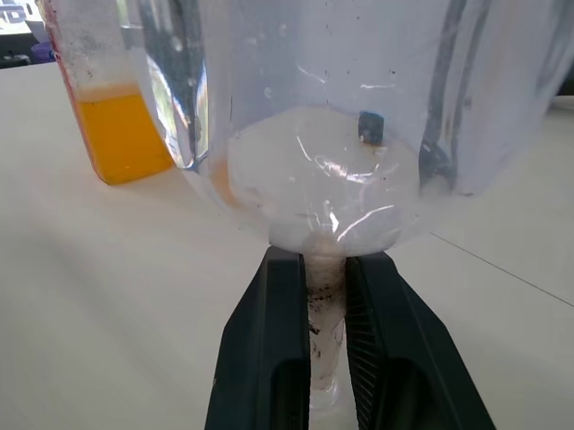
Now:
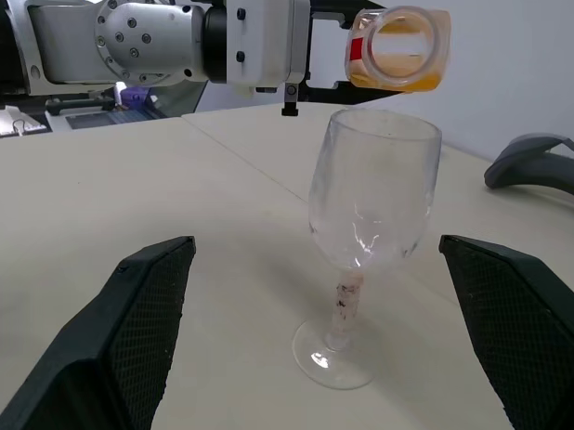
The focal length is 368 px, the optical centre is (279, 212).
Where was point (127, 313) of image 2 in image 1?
on the gripper
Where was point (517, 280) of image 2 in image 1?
on the gripper
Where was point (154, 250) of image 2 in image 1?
on the gripper
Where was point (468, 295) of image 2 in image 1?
on the gripper
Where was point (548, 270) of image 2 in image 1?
on the gripper
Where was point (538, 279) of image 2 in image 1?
on the gripper
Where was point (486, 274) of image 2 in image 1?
on the gripper
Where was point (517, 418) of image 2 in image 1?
on the gripper
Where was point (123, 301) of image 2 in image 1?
on the gripper
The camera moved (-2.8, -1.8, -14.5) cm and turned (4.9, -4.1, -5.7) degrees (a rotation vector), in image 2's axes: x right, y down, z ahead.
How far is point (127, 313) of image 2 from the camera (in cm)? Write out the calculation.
Match in image 1: it moves with the camera, so can't triangulate
Estimated depth ≈ 6.4 cm
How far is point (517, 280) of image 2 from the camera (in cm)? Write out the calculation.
Match in image 1: it moves with the camera, so can't triangulate
Estimated depth ≈ 7.1 cm
